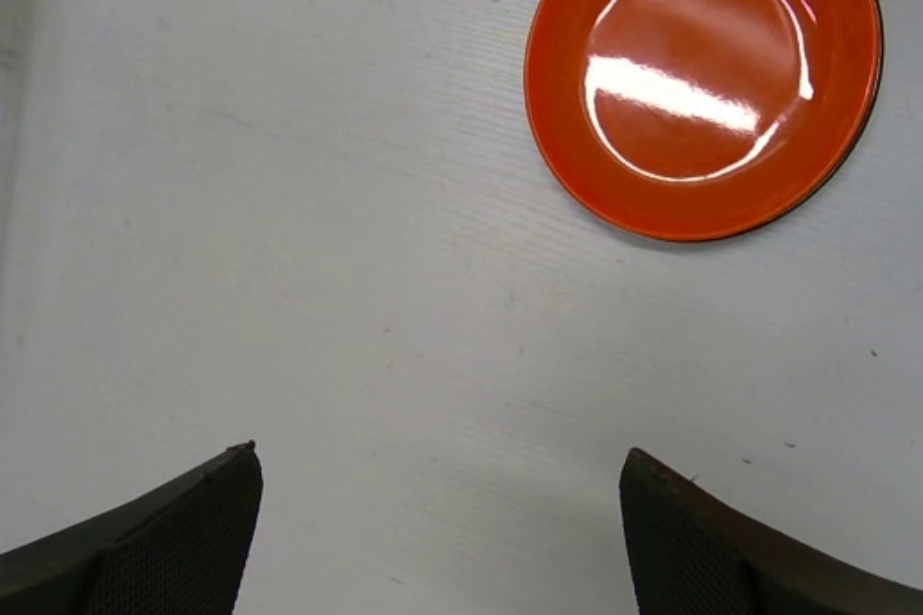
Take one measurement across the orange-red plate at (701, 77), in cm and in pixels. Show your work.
True size ≈ 15.2 cm
Edge pixels: (526, 92), (875, 92)
Size in the image = 875 − 526 = 349 px
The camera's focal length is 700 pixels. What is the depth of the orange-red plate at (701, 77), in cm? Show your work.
Distance = focal length × true size ÷ size in the image = 700 × 15.2 ÷ 349 = 30.5 cm
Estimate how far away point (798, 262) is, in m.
0.332
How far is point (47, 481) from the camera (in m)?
0.482
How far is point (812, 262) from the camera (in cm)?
33.0
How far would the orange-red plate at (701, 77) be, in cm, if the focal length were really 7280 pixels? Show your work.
Distance = focal length × true size ÷ size in the image = 7280 × 15.2 ÷ 349 = 317.1 cm
